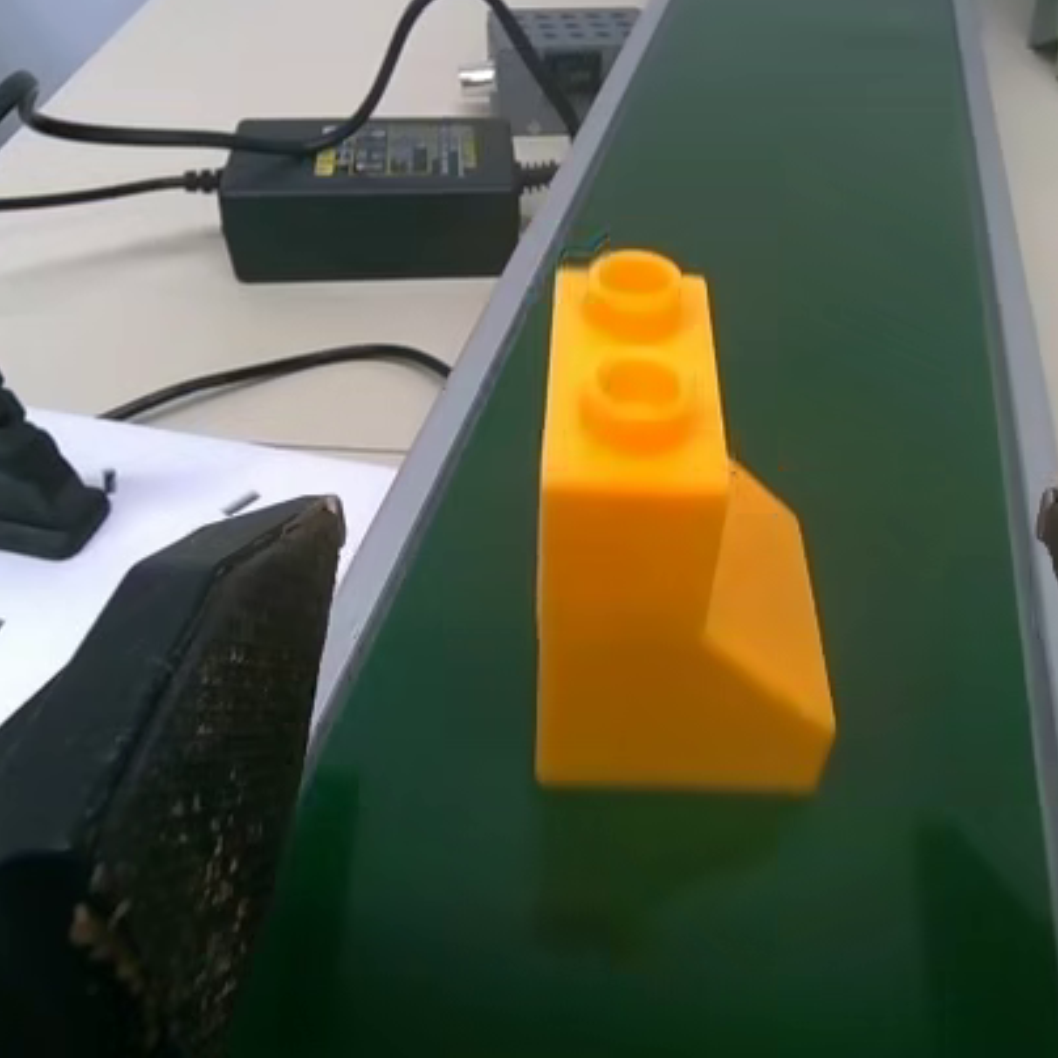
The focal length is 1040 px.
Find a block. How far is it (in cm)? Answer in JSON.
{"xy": [669, 540], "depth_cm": 9.1}
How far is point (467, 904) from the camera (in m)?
0.104
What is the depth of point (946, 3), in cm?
32.0
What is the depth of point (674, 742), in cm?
11.0
